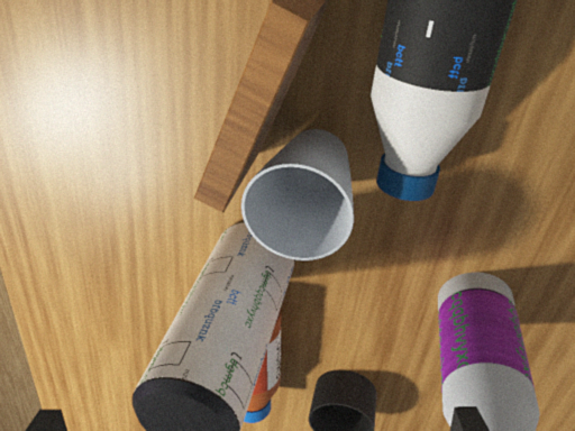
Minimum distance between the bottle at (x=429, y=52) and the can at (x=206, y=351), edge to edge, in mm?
81 millimeters
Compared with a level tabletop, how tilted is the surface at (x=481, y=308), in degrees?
90°
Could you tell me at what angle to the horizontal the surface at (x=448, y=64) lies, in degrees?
7°
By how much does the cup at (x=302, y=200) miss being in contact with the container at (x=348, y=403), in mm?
156 millimeters
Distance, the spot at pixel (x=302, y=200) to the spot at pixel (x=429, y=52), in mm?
116 millimeters
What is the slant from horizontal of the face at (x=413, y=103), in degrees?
16°
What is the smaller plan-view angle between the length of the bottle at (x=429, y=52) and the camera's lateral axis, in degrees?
85°
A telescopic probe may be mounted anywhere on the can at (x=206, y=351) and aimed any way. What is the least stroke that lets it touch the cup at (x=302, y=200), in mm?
30 millimeters
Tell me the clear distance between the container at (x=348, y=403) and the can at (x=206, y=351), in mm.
94 millimeters
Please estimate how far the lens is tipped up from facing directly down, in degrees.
35°
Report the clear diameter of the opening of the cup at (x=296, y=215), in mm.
52 millimeters
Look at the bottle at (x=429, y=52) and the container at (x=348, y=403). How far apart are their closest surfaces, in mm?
181 millimeters
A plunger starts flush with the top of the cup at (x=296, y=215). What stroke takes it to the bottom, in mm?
53 millimeters
